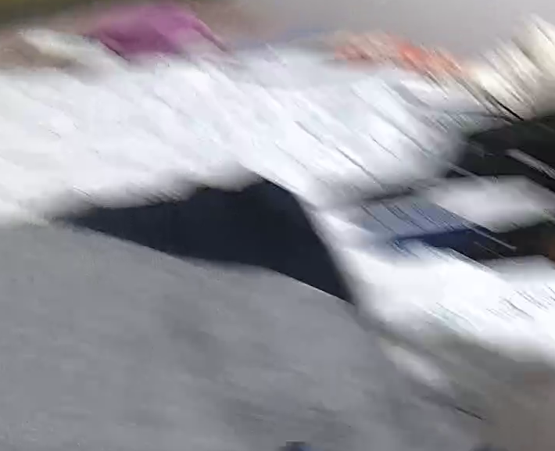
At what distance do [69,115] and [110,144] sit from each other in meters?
0.077

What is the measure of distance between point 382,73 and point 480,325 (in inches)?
21.17

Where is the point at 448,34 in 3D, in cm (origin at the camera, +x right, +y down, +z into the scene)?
(55.6, -67.7, 188.7)

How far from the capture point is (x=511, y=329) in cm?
29.1

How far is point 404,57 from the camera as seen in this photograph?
1.267 metres

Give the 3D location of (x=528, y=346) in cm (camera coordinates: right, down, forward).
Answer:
(13.0, 6.1, 27.8)

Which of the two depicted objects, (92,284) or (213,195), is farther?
(213,195)

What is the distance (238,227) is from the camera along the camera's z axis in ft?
1.068

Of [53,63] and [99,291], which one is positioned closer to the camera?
[99,291]

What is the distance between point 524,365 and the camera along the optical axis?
26.2 cm

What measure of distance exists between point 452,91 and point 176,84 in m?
0.358

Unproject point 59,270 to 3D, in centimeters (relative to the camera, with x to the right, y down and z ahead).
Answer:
(-10.7, 1.8, 27.1)

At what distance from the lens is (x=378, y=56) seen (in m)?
1.251

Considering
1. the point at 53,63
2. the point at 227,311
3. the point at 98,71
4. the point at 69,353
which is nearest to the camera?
the point at 69,353

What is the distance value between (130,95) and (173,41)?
0.408 meters

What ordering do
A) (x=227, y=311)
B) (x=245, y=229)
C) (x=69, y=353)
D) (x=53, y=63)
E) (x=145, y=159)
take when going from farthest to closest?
(x=53, y=63), (x=145, y=159), (x=245, y=229), (x=227, y=311), (x=69, y=353)

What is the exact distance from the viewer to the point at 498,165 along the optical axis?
0.650 feet

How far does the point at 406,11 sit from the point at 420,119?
1.424m

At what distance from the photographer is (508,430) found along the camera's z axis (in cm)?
21.8

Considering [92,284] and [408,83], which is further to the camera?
[408,83]

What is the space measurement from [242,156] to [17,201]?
20.0 cm

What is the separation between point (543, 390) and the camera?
9.69 inches

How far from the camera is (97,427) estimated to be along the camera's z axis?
0.192 metres
